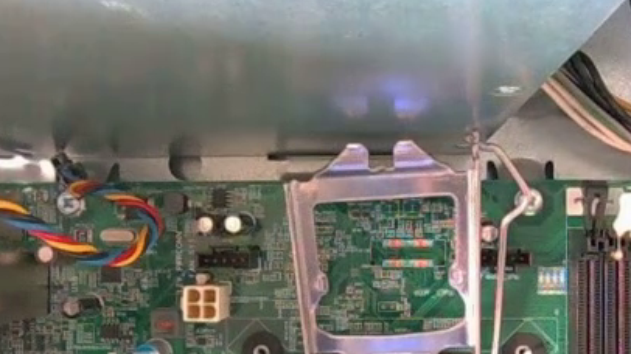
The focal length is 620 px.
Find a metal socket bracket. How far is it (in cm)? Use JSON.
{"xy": [417, 176], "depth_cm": 15.2}
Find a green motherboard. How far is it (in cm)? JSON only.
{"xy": [386, 250], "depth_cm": 17.9}
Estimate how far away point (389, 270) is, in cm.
17.9
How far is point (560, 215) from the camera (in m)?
0.178
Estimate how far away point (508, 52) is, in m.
0.088
